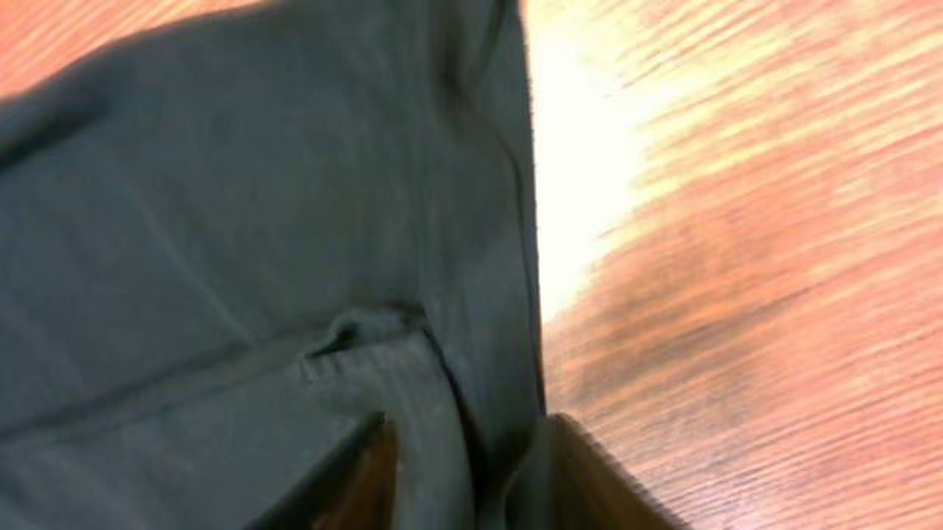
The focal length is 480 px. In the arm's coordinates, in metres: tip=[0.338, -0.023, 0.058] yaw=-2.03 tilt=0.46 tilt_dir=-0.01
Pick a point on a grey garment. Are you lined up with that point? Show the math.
Grey garment: at (267, 177)
Where the gripper would land: (508, 366)
Offset right in the image: about -0.093 m
Offset up in the image: about 0.066 m
Image right, in the arm's axes = (cos(yaw), sin(yaw)) = (cos(-2.03), sin(-2.03)) = (-0.443, -0.896)
Image up, in the arm's axes = (-sin(yaw), cos(yaw)) = (0.896, -0.443)
Move = offset right * image right + offset up * image up = -0.093 * (-0.443, -0.896) + 0.066 * (0.896, -0.443) = (0.100, 0.054) m
Target = tip + move = (0.338, -0.023) + (0.100, 0.054) = (0.438, 0.031) m
Distance to move = sqrt(0.100^2 + 0.054^2) = 0.114 m
Lined up (within 0.02 m)? 0.114 >= 0.02, so no
